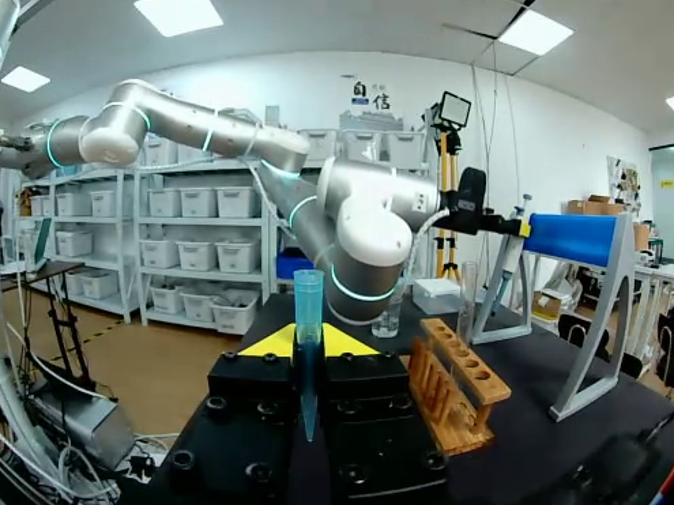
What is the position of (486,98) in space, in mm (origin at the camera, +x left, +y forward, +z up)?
(-1637, 2425, 1559)

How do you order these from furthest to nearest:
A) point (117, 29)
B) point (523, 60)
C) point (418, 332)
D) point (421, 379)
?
point (523, 60)
point (117, 29)
point (418, 332)
point (421, 379)

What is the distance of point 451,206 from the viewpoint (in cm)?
42.8

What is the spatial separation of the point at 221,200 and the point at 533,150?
126.93 inches

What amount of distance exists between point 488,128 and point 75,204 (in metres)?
4.310

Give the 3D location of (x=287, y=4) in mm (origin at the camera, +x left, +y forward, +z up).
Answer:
(332, 1573, 1888)

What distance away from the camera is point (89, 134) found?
356 mm

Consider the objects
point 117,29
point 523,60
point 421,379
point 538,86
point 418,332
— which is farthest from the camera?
point 538,86

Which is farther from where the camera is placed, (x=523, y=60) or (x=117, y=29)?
(x=523, y=60)

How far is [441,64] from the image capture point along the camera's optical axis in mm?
2365

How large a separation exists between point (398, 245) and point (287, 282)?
1.772 metres

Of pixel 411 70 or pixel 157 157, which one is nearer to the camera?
pixel 157 157

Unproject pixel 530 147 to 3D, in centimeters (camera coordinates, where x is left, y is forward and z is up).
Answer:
(-220.2, 252.7, 108.5)

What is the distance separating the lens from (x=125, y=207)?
207.1 centimetres

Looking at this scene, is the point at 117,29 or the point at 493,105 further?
the point at 493,105

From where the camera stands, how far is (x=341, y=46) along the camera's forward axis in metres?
2.244

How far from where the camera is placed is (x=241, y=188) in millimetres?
1986

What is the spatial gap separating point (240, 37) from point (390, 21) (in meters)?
1.356

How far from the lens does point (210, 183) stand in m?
2.344

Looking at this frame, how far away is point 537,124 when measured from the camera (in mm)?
2492

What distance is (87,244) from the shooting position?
2236mm

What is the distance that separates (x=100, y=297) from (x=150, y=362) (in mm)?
1236

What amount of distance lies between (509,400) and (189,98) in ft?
10.411
